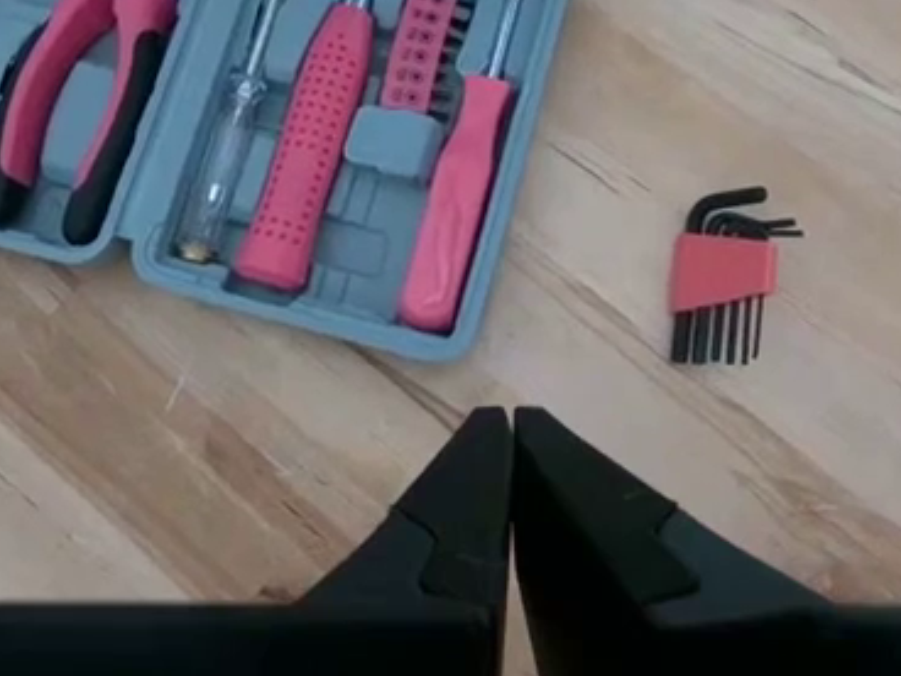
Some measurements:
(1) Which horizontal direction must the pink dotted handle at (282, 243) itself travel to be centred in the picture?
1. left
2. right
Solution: 2
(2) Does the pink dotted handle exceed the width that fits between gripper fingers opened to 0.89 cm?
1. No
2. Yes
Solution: 2
